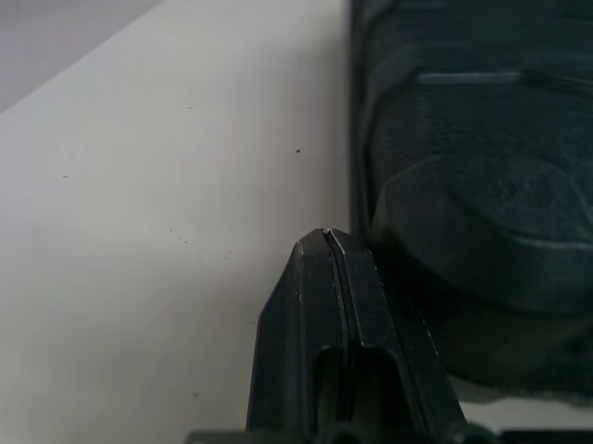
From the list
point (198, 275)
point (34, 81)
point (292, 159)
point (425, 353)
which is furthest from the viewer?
point (34, 81)

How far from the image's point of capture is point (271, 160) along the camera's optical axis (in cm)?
15.7

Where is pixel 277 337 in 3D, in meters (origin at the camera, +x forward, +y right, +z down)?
(0.060, -0.003, 0.019)

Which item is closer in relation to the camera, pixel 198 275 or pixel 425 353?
pixel 425 353

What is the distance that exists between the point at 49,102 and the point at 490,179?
21.6 centimetres

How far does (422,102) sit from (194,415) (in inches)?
3.87

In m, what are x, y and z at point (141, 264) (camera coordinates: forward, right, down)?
(0.126, -0.053, 0.014)

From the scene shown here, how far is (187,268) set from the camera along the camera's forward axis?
124 mm

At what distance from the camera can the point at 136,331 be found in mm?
110

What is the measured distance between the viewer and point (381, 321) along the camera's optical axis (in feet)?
0.20

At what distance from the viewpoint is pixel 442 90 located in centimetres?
9.1

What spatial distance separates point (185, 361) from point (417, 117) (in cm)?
8.9

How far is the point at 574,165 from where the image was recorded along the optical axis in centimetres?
6.7

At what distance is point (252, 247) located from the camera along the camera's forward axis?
130 millimetres

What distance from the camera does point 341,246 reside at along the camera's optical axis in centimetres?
7.4

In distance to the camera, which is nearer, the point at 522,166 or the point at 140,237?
the point at 522,166

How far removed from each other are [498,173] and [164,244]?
0.353 feet

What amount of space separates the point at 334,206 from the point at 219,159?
0.06 m

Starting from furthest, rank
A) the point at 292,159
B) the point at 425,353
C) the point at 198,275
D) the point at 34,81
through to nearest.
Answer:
the point at 34,81 → the point at 292,159 → the point at 198,275 → the point at 425,353

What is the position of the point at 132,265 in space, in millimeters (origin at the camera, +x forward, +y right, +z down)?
(125, -56, 15)

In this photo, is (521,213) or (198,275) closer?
(521,213)

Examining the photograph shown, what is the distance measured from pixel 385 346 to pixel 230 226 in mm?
89

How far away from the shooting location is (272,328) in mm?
62
